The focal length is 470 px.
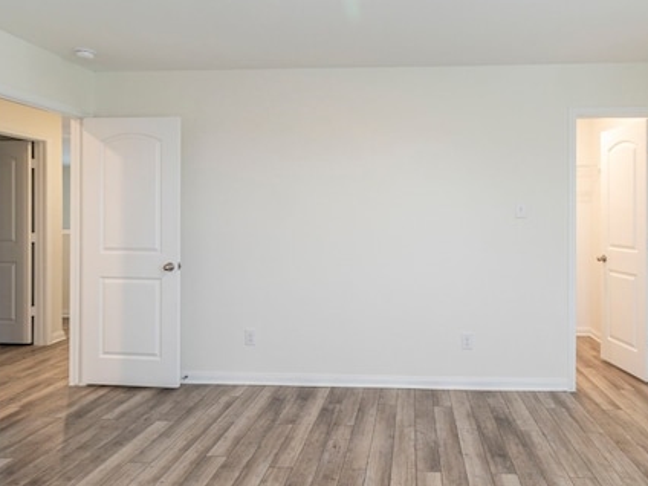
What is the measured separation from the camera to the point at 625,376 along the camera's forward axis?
140 inches

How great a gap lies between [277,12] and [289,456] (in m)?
2.43

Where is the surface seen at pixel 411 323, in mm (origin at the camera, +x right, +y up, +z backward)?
(681, -612, -3536)

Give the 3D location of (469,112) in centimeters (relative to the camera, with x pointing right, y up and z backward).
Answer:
(111, 99, -342)

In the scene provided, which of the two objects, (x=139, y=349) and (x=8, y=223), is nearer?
(x=139, y=349)

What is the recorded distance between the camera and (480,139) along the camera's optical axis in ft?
11.2

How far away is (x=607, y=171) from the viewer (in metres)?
3.89

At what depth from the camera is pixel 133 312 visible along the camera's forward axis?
12.3 feet

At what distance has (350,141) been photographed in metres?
3.58

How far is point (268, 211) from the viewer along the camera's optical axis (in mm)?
3706

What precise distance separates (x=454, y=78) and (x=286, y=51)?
1.25m

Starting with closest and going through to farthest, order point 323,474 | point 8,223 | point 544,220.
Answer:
point 323,474 → point 544,220 → point 8,223

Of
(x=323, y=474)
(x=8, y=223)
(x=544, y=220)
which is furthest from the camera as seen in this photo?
(x=8, y=223)

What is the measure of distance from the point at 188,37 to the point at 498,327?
9.63ft

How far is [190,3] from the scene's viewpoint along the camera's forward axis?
8.55 ft

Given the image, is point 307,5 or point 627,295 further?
point 627,295

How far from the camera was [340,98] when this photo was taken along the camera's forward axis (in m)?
3.59

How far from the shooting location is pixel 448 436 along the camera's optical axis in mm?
2696

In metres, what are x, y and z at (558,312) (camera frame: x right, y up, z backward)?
(1.76, -0.52, -3.34)

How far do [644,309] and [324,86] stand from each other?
3.02 metres

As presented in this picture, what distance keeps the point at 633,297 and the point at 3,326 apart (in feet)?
19.5

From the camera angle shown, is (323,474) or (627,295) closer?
(323,474)

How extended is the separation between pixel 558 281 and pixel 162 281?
2.97 metres
